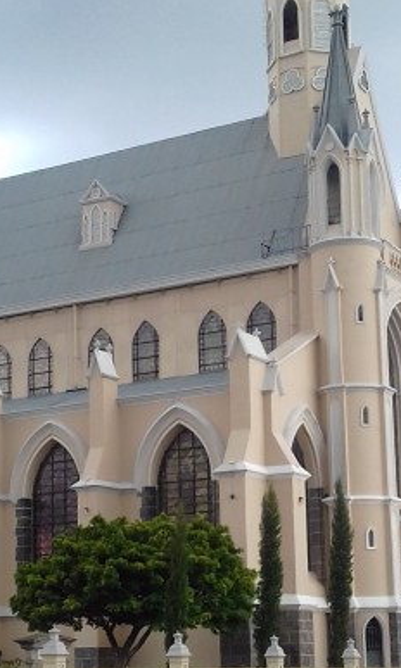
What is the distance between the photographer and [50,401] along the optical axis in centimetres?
4361

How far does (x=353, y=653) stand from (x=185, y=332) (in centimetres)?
1785

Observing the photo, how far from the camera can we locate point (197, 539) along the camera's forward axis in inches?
1285

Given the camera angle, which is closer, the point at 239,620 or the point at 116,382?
the point at 239,620

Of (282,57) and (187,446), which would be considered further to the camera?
(282,57)

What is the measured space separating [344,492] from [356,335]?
17.4ft

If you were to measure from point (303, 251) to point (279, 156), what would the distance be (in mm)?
5400

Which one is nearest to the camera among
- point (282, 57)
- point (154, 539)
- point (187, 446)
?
point (154, 539)

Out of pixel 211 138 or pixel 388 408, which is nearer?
pixel 388 408

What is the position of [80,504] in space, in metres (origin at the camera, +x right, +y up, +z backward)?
(-3.66, -5.21, -39.76)

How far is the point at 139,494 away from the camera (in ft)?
133

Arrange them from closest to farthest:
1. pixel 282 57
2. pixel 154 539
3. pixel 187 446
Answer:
pixel 154 539, pixel 187 446, pixel 282 57

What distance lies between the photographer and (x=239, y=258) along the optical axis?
44664mm

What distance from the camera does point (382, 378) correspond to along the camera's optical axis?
1639 inches

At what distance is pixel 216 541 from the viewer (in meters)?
33.2

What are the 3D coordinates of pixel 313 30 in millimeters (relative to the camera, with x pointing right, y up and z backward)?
(4041, 10847, -48055)

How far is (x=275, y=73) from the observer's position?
48461 mm

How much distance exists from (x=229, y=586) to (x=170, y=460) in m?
9.22

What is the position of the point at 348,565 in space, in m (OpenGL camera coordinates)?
(4.31, -6.74, -38.06)

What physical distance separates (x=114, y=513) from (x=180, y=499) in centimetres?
207

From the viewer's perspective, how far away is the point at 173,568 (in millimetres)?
30992

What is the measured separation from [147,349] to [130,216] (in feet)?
20.2

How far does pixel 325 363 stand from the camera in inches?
1639
